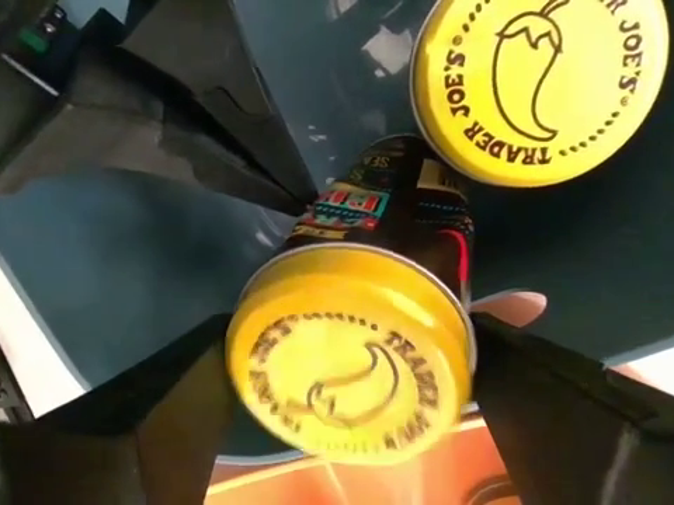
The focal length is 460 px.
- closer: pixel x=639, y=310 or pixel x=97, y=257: pixel x=639, y=310
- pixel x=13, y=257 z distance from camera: 12.9 cm
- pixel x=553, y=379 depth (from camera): 7.5 cm
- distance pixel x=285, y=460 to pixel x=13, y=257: 10.0 cm
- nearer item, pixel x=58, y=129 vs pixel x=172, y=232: pixel x=58, y=129
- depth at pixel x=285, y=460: 13.1 cm
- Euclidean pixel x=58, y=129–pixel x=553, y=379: 9.6 cm
